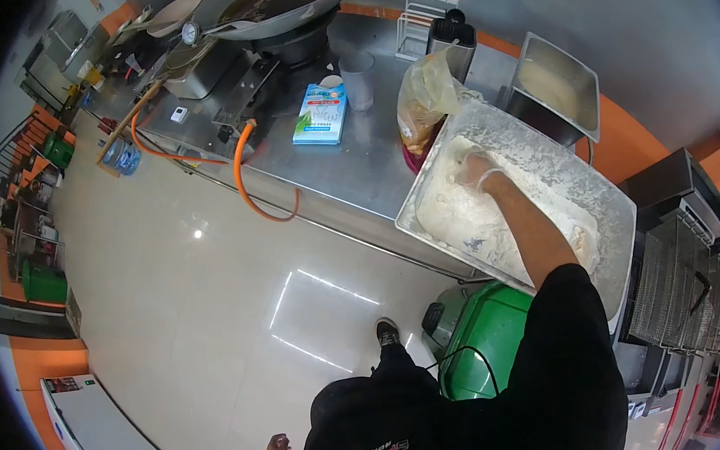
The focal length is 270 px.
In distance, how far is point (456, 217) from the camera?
55.3 cm

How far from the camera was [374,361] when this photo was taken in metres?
1.187

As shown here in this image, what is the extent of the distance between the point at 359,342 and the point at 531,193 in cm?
106.9

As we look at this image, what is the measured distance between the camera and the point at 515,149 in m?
0.512

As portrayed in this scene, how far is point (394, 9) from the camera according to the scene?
0.797 metres

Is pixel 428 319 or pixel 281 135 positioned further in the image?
pixel 428 319

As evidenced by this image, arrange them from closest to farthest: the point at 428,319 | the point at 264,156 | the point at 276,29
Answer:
the point at 276,29 < the point at 264,156 < the point at 428,319

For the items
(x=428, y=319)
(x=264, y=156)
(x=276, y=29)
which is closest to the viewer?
(x=276, y=29)

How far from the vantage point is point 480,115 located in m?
0.483

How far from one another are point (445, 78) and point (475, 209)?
0.946 ft

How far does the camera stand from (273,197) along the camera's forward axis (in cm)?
138.0

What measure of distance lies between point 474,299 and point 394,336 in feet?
2.248

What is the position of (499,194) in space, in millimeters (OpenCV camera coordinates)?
(242, -53, 415)

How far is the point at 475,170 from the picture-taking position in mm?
478

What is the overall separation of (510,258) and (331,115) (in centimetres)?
54.0

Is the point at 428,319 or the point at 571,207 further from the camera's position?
the point at 428,319

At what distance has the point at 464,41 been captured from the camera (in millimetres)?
409

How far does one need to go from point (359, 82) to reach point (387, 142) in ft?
0.644

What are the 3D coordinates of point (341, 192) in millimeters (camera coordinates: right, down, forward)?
(-42, -73, 608)

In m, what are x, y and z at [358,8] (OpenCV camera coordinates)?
(-0.026, -0.876, 0.816)

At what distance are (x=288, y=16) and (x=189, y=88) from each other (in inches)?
17.57

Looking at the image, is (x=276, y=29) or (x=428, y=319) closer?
(x=276, y=29)

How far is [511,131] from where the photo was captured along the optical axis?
478 mm
